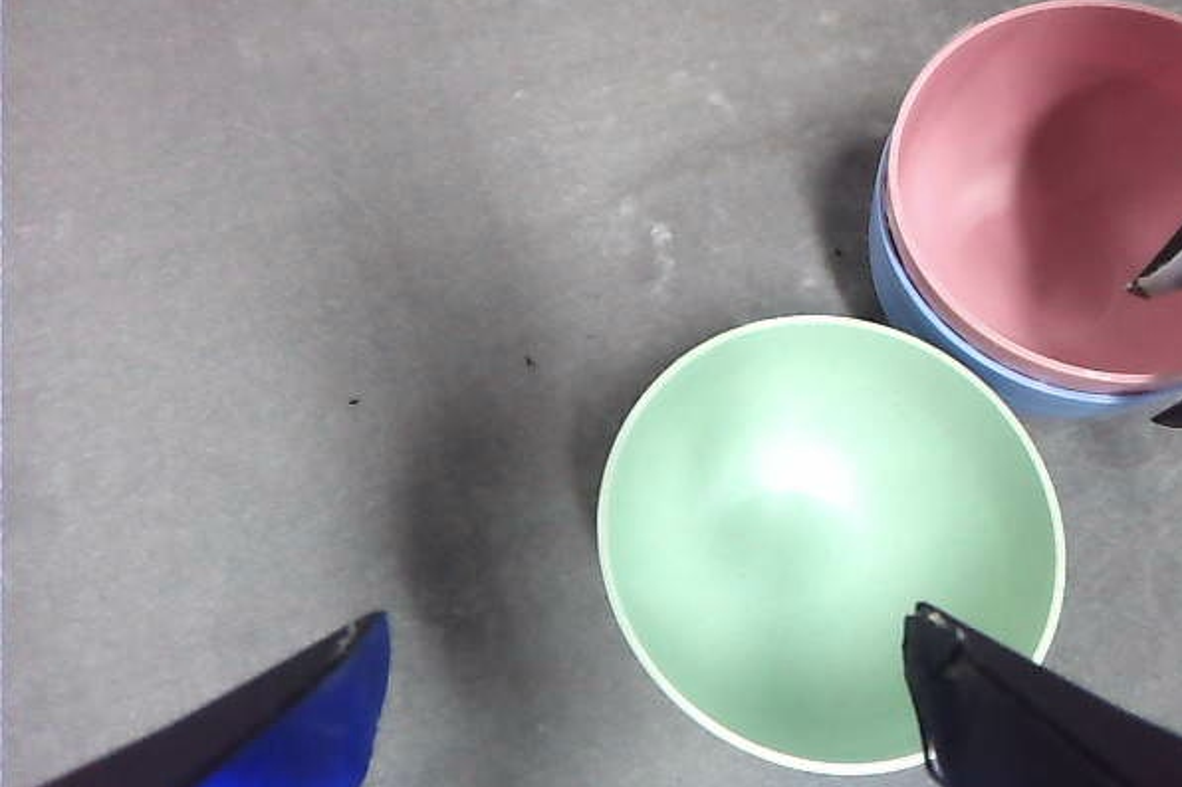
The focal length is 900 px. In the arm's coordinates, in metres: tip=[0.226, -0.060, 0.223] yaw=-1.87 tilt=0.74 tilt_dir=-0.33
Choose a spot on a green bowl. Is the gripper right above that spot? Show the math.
Green bowl: pixel (831, 540)
Spot straight below the gripper: (639, 748)
Offset right in the image ≈ 0.077 m
Offset up in the image ≈ 0.078 m
Image right, in the arm's axes = (cos(yaw), sin(yaw)) = (cos(-1.87), sin(-1.87)) = (-0.295, -0.956)
Image up, in the arm's axes = (-sin(yaw), cos(yaw)) = (0.956, -0.295)
Move = offset right · image right + offset up · image up = 0.077 · (-0.295, -0.956) + 0.078 · (0.956, -0.295) = (0.052, -0.097) m
Goal = tip + move = (0.226, -0.060) + (0.052, -0.097) = (0.278, -0.157) m
Distance to move = √(0.052² + (-0.097)²) = 0.110 m
Lined up (within 0.02 m)? 0.110 ≥ 0.02, so no
